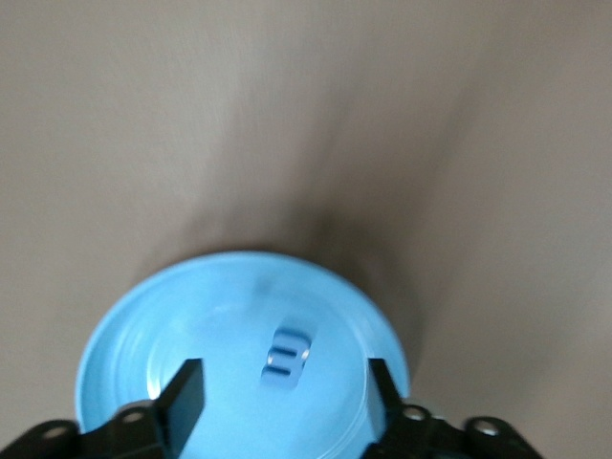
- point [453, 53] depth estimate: 8.2 inches.
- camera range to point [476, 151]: 8.7 inches.
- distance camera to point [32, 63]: 7.7 inches.
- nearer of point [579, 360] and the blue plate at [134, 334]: The blue plate at [134, 334].
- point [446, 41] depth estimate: 8.1 inches.
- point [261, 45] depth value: 7.9 inches.
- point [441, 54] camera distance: 8.2 inches.
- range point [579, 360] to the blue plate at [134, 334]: 11.8 inches.
